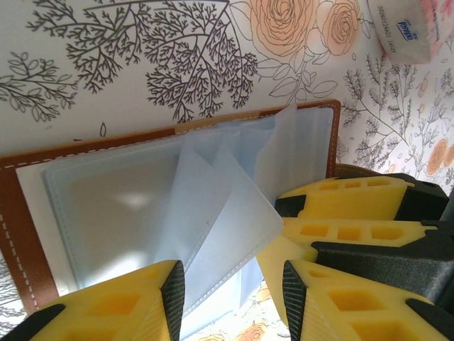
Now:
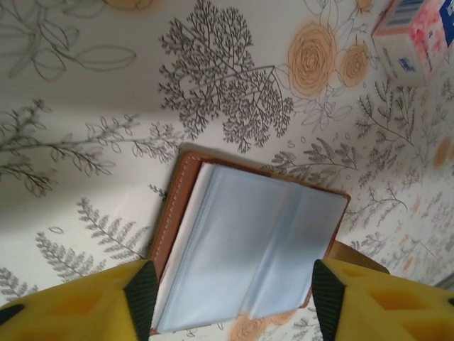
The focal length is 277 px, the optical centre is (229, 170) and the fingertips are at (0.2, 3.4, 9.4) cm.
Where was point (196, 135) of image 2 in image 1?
[101, 85]
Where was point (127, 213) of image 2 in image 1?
out of view
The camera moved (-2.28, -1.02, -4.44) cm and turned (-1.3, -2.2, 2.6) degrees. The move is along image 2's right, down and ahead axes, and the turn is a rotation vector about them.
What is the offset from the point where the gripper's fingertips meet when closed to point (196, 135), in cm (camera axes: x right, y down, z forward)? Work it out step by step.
Same point in image 1: (101, 85)
Lens distortion: small
Corrected for the turn = (101, 85) rotated by (1.3, 2.2, -2.6) degrees = (109, 85)
Parallax in x = 109 − 196 = -87 px
Pixels from centre = 109 − 229 = -120 px
Depth = (focal length × move right − pixels from centre × move ahead) ÷ parallax = (277 × (-2.28) − (-120) × (-4.44)) ÷ (-87) = (-631.56 − 532.8) ÷ (-87) = -1164.36 ÷ (-87) = 13.4 cm
Right of the camera = (x − centre x) × depth ÷ focal length = (196 − 229) × 13.4 ÷ 277 = -1.6 cm
Down from the camera = (y − centre y) × depth ÷ focal length = (135 − 170) × 13.4 ÷ 277 = -1.7 cm
Offset = (right, down, depth) − fingertips = (-1.6, -1.7, 13.4) − (0.2, 3.4, 9.4) = (-1.8, -5.1, 4.0) cm
Between the fingers? no
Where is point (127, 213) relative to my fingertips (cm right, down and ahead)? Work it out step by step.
Same point in image 1: out of view, so can't triangulate
Depth by eye ≈ 12.5 cm
Right of the camera = (x − centre x) × depth ÷ focal length = (127 − 229) × 12.5 ÷ 277 = -4.6 cm
Down from the camera = (y − centre y) × depth ÷ focal length = (213 − 170) × 12.5 ÷ 277 = 1.9 cm
Offset = (right, down, depth) − fingertips = (-4.6, 1.9, 12.5) − (0.2, 3.4, 9.4) = (-4.8, -1.5, 3.1) cm
Between the fingers? no
